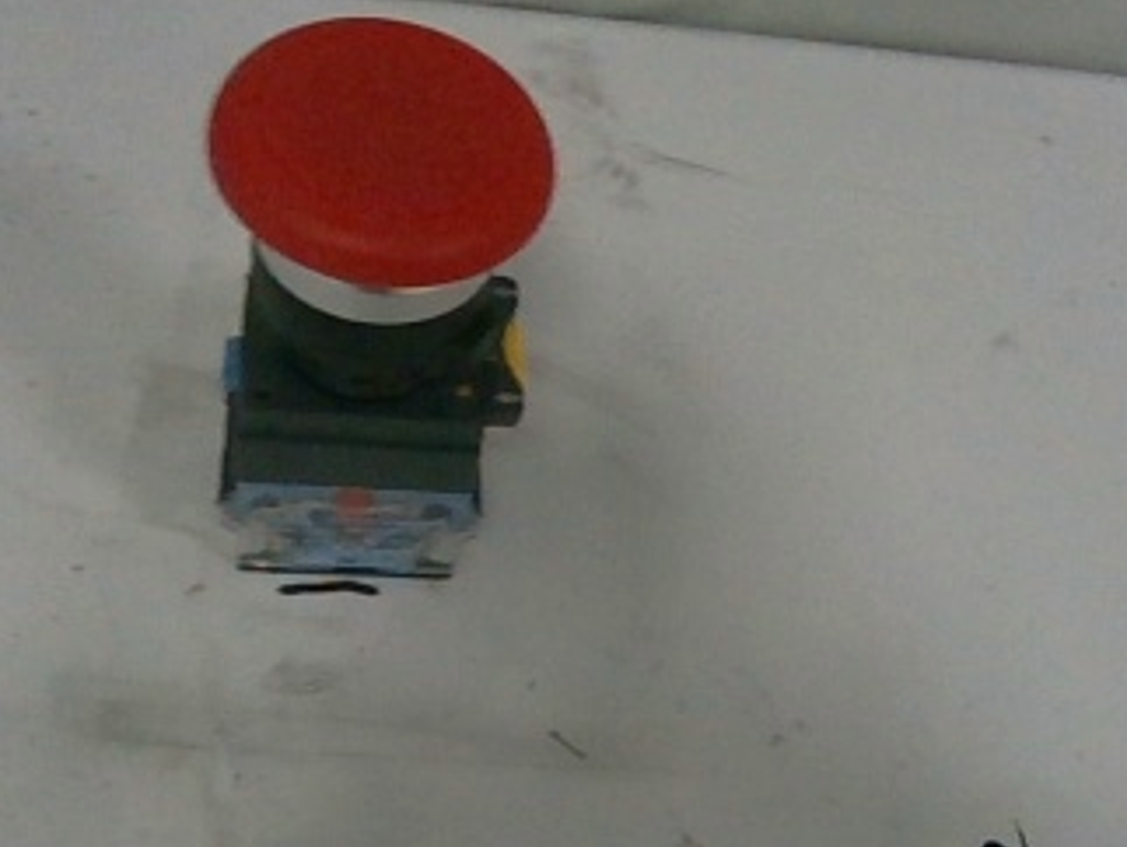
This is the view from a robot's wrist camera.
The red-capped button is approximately 4 cm in width.
